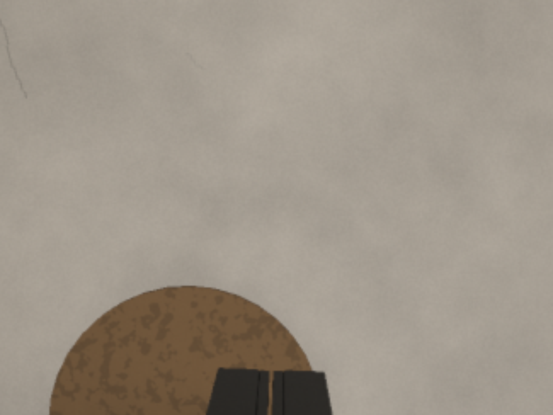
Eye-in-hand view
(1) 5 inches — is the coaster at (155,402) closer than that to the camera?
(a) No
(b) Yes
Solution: a
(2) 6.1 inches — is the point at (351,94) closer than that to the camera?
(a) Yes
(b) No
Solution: b
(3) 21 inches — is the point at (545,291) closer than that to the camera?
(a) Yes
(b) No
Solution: a
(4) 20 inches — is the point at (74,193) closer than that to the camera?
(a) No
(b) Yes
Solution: b
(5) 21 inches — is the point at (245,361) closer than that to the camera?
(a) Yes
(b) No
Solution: a
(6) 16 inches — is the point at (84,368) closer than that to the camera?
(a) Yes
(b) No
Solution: a
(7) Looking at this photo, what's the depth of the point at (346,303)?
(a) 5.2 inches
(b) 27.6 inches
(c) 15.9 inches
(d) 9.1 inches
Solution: d
